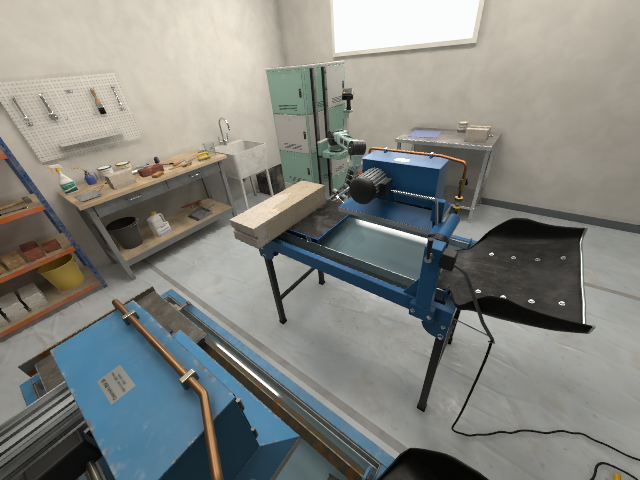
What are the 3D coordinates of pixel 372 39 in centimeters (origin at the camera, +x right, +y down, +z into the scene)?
(65.0, -248.2, 330.4)

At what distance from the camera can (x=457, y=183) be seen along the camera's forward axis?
357.0cm

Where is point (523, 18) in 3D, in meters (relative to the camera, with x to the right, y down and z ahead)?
(1.902, -2.070, 2.495)

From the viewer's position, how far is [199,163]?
295.8 centimetres

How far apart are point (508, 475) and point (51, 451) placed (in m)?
1.802

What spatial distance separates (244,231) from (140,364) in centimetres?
102.9

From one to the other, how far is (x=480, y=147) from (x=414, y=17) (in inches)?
65.10

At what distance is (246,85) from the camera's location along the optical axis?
3828 mm

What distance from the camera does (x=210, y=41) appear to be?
10.751ft

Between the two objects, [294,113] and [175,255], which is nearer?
[294,113]

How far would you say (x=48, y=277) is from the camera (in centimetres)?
245.6

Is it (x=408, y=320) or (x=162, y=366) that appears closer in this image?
(x=162, y=366)

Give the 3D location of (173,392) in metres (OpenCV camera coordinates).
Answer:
(-0.217, 0.226, 0.396)

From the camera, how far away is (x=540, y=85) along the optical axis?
2.645 metres

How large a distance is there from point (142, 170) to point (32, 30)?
125.9 centimetres

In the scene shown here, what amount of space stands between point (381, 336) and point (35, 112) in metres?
3.442

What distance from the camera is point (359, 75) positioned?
11.959 feet

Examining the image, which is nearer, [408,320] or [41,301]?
[408,320]

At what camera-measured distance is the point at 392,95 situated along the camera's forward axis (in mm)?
3517

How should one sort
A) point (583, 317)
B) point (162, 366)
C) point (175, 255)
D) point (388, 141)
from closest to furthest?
point (162, 366) < point (583, 317) < point (175, 255) < point (388, 141)

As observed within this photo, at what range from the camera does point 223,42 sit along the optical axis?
3404 mm

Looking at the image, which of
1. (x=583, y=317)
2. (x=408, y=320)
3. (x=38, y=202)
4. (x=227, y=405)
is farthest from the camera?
(x=38, y=202)

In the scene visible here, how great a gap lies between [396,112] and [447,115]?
25.82 inches
